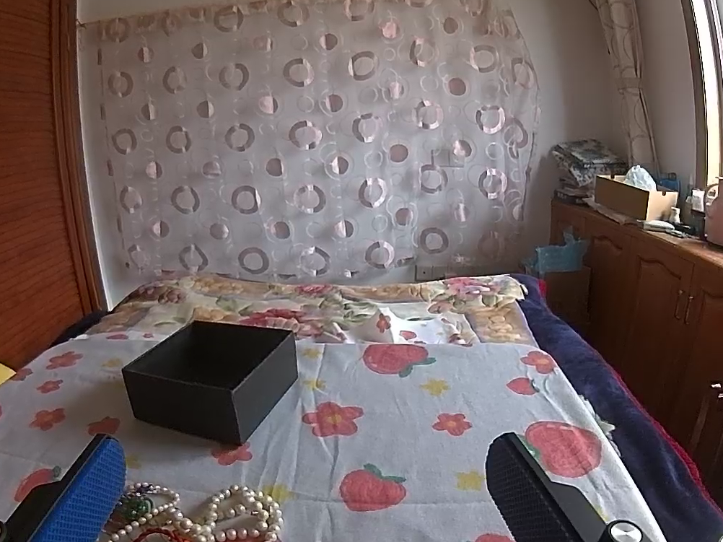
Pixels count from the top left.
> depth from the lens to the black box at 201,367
498 millimetres
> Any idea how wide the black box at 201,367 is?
160 millimetres
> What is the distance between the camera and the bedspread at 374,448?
358 millimetres
